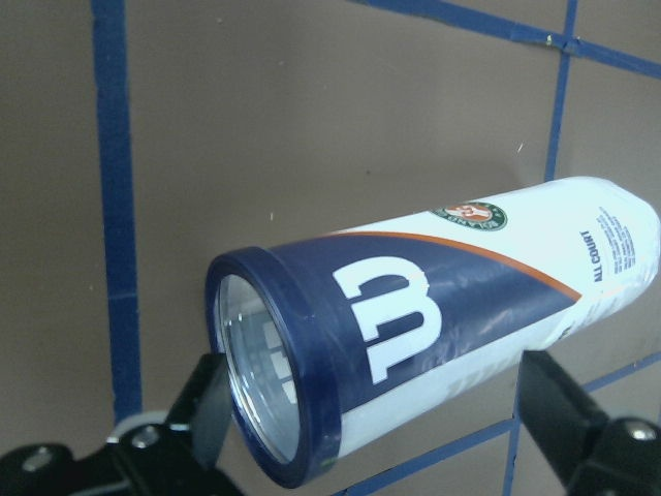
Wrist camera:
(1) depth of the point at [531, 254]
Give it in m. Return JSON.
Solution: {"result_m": 0.182}
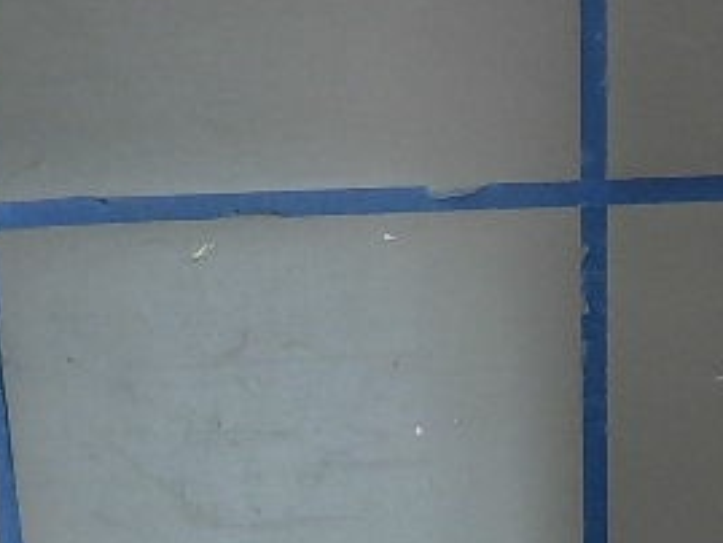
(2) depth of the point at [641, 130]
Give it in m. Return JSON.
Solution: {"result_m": 0.477}
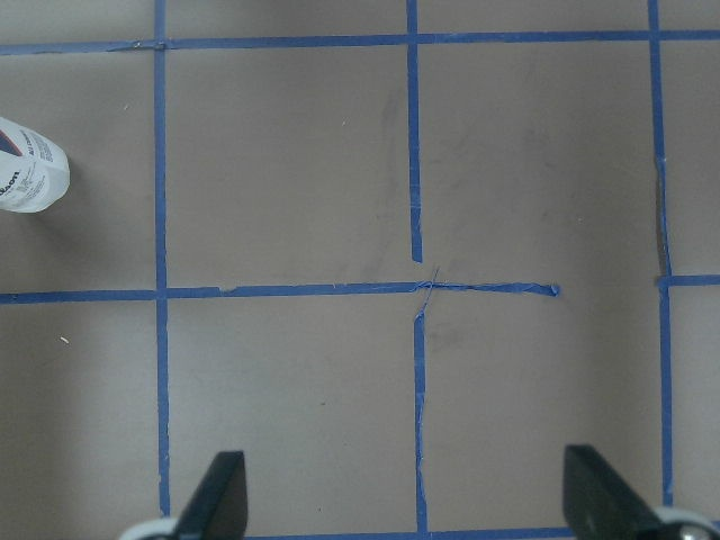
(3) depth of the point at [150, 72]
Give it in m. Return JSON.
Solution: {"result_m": 0.498}
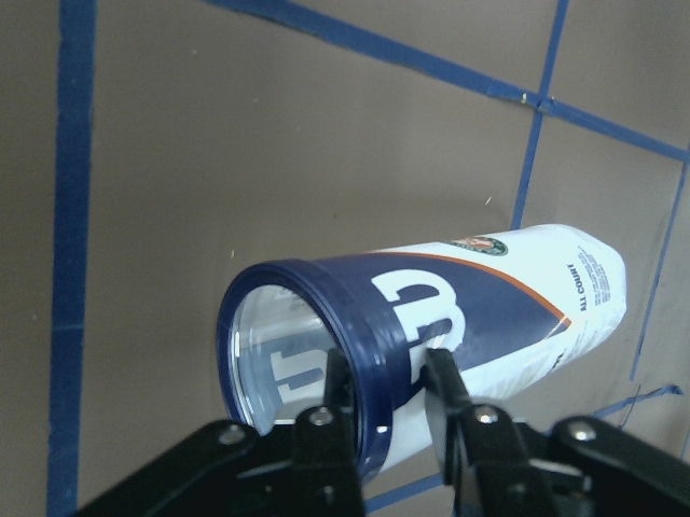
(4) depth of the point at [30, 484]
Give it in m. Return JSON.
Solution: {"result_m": 0.171}
